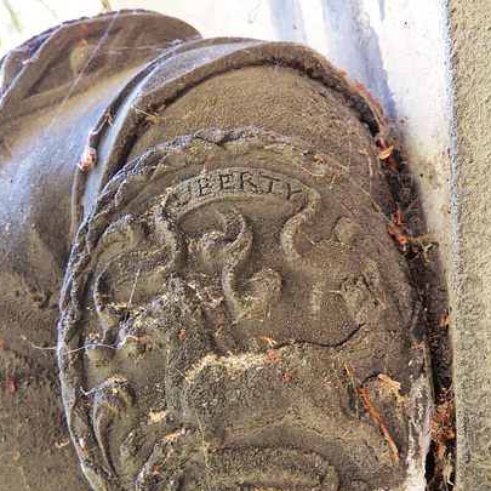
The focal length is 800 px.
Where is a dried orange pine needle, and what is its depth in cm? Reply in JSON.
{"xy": [380, 422], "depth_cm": 32.1}
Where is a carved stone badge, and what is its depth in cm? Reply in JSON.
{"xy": [245, 369], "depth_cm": 31.7}
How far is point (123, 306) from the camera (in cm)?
33.3
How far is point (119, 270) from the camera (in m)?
0.337
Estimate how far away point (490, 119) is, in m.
0.283
